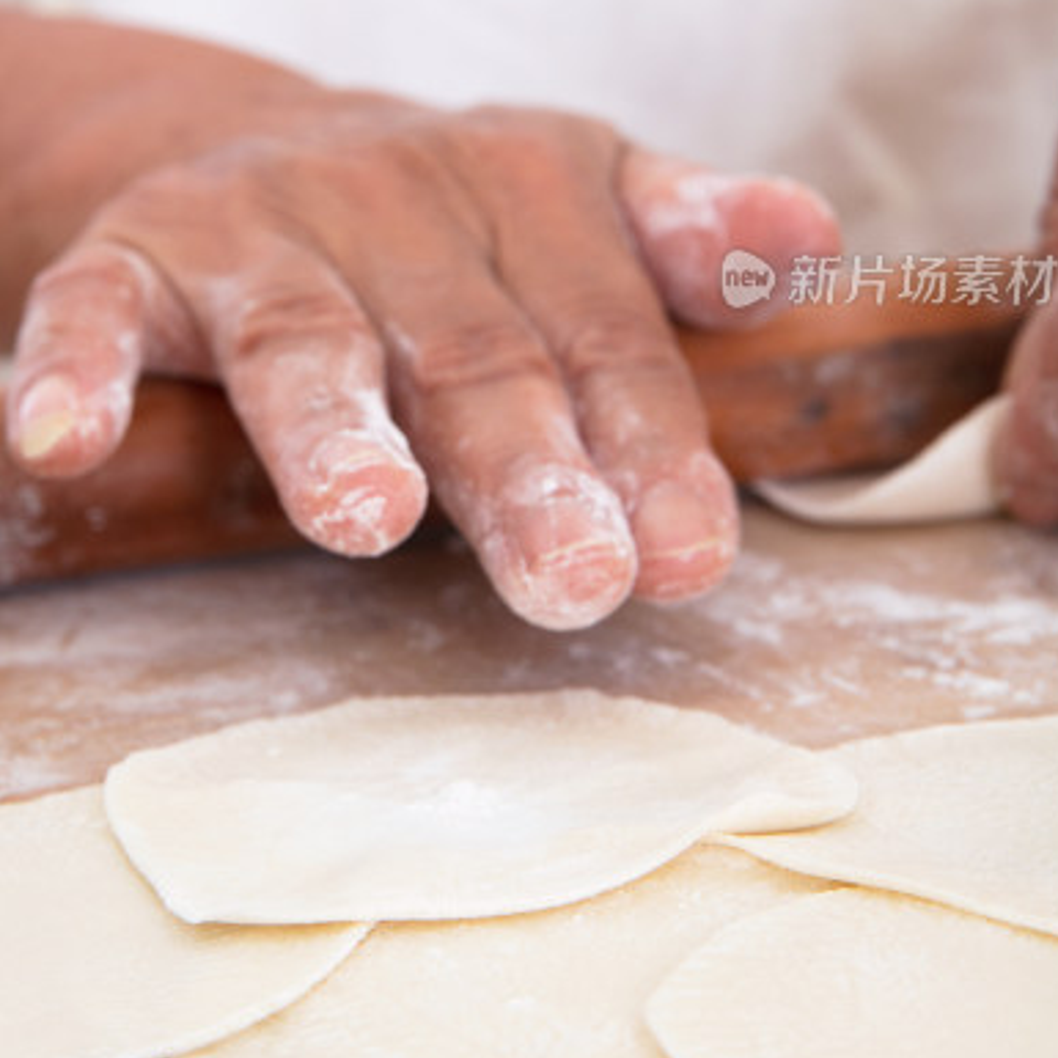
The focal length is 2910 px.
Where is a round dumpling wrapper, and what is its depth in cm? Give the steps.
Position in the image: (449, 806)
Opposite edges: (114, 828), (845, 773)
Span in the image = √((845 - 114)² + (828 - 773)²) = 733 px
Physical span ≈ 8.8 cm
Depth = focal length · physical span / span in the image = 2910 · 8.8 / 733 = 34.9 cm
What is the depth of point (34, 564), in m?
0.425
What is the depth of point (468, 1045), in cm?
30.9
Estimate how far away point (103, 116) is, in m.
0.461
